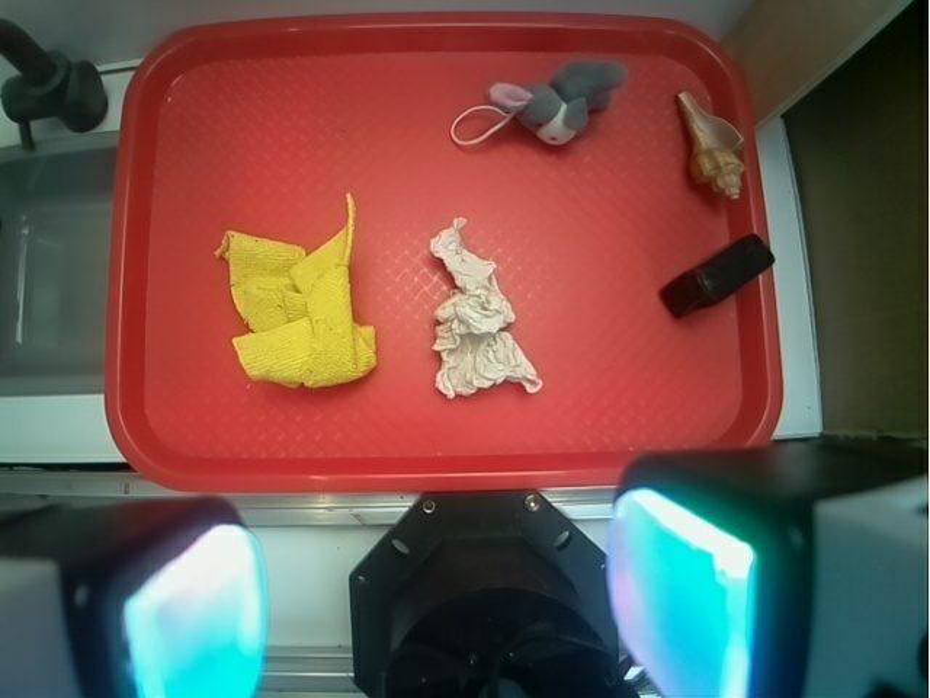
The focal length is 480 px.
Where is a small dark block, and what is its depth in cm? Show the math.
Location: (718, 275)
Edges: (667, 308), (768, 247)
Size in the image = √((768 − 667)² + (308 − 247)²) = 118 px
Physical size ≈ 6.4 cm
Depth = focal length × physical size / size in the image = 480 × 6.4 / 118 = 26.0 cm
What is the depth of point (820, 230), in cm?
29.9
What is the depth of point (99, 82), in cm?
29.9
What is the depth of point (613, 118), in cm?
31.0
